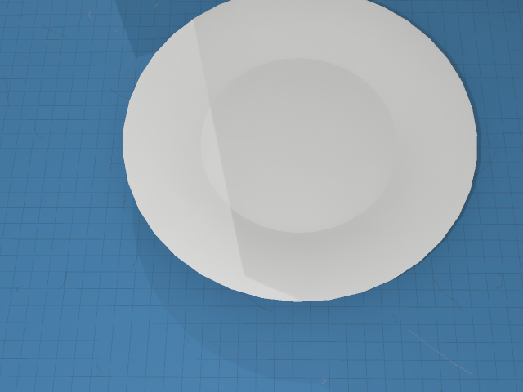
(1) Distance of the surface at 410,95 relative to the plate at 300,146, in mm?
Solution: 74
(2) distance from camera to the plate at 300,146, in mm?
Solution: 475
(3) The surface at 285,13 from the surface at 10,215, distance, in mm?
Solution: 208
